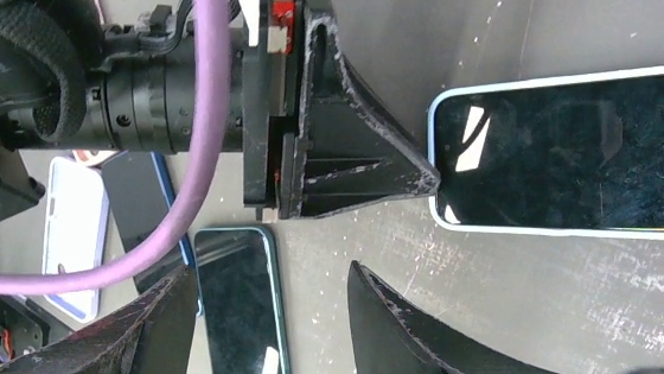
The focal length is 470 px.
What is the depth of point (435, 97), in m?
0.259
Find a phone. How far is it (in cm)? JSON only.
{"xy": [549, 156], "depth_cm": 22.4}
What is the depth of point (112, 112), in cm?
19.0
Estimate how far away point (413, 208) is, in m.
0.274
